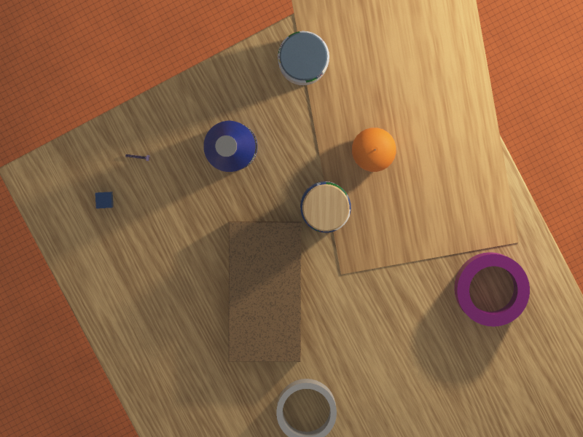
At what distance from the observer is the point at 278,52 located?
2548mm

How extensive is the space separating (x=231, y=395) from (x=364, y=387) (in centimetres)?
21.2

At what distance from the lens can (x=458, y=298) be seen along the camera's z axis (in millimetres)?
2623

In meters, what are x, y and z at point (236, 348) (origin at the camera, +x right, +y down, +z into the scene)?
(-0.087, 0.205, 2.639)

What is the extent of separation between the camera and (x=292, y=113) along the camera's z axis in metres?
2.659

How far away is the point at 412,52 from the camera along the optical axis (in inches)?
104.41

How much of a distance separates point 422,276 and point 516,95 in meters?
0.818

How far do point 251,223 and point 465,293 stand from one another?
352 millimetres

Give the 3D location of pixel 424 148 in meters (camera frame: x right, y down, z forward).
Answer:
(0.211, -0.110, 2.658)

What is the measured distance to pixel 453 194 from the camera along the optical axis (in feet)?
8.729

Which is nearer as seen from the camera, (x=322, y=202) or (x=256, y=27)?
(x=322, y=202)

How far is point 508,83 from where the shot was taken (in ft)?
11.057

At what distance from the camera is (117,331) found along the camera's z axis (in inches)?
105.24

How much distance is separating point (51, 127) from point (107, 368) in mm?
840

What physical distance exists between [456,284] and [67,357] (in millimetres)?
1055

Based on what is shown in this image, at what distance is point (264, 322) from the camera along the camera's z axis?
2.637 metres

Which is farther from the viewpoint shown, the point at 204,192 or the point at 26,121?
the point at 26,121

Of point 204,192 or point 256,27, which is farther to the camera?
point 256,27

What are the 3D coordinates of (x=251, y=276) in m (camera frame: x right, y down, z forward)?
(-0.062, 0.091, 2.635)

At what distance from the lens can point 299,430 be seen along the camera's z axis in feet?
8.787

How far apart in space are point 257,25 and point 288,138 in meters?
0.756
